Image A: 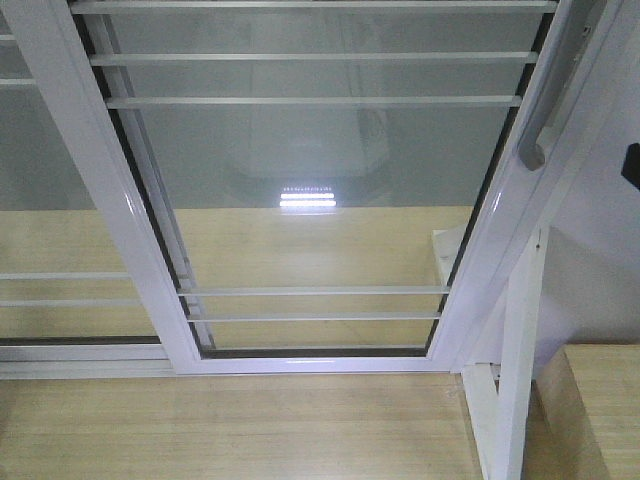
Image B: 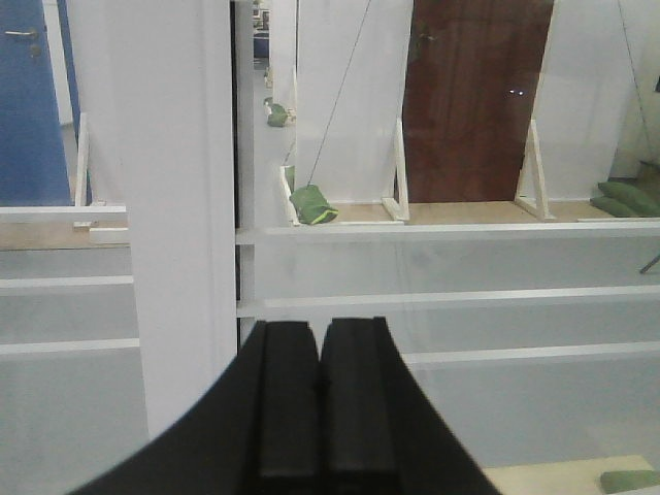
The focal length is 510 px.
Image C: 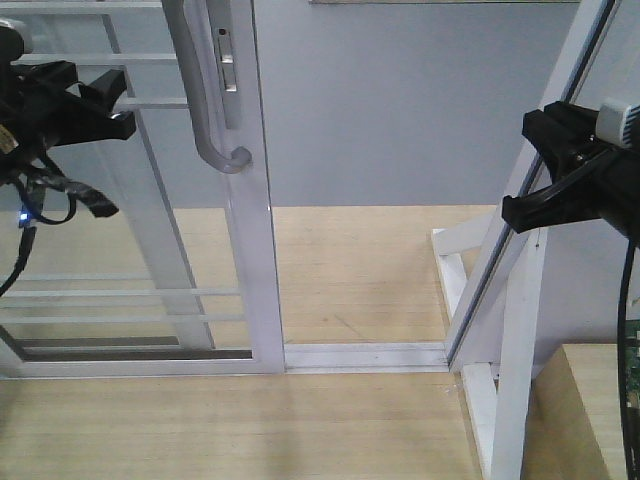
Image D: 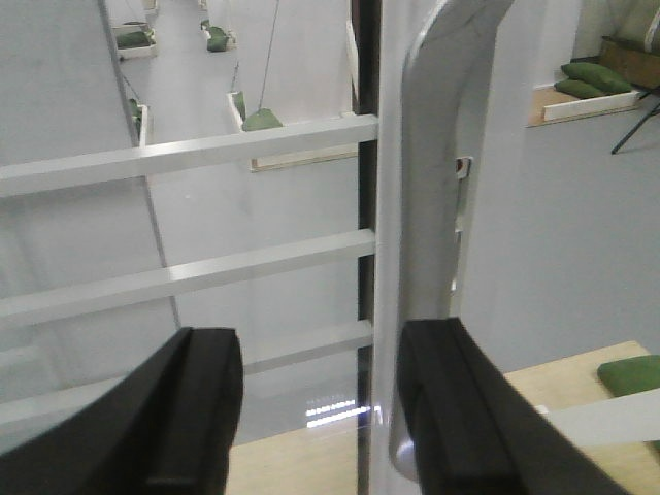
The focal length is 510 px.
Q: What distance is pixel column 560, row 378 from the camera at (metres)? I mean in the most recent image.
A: Pixel column 560, row 378 lies at roughly 1.09 meters from the camera.
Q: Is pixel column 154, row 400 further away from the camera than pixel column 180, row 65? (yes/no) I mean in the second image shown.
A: Yes.
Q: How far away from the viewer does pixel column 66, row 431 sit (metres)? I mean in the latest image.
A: From where the picture was taken, pixel column 66, row 431 is about 0.08 meters away.
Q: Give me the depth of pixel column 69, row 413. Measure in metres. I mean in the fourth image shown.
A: The range from the camera to pixel column 69, row 413 is 0.29 meters.
